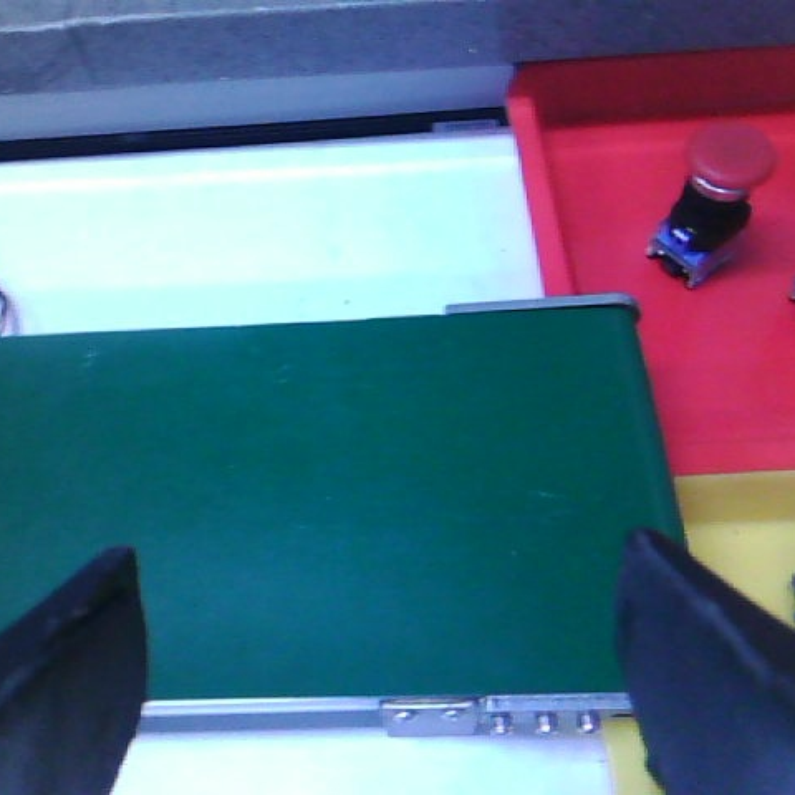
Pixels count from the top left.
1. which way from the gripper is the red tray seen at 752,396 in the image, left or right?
Right.
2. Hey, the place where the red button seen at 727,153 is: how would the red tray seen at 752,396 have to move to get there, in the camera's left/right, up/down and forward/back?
22 mm to the left, 106 mm up and 24 mm back.
